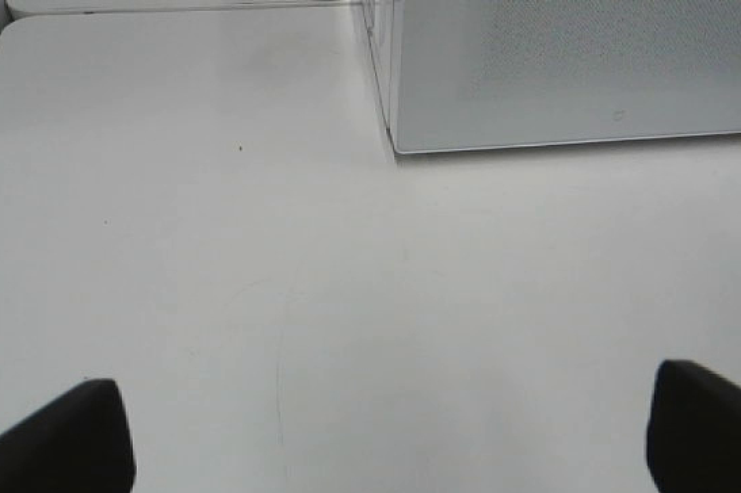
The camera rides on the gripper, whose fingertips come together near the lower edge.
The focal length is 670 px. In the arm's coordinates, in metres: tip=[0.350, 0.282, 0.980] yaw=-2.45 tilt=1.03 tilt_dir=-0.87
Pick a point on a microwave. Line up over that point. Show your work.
Microwave: pixel (473, 73)
Going straight down, the gripper lands: below the image
Gap right in the image ≈ 0.061 m
Gap up in the image ≈ 0.374 m
Image right, in the arm's axes = (cos(yaw), sin(yaw)) = (cos(-2.45), sin(-2.45)) = (-0.770, -0.638)
Image up, in the arm's axes = (-sin(yaw), cos(yaw)) = (0.638, -0.770)
Move = gap right · image right + gap up · image up = 0.061 · (-0.770, -0.638) + 0.374 · (0.638, -0.770) = (0.192, -0.327) m
New position = tip + move = (0.350, 0.282) + (0.192, -0.327) = (0.542, -0.045) m
Length of the move = √(0.192² + (-0.327)²) = 0.379 m
Lined up before the move (within 0.02 m)? 0.379 ≥ 0.02, so no
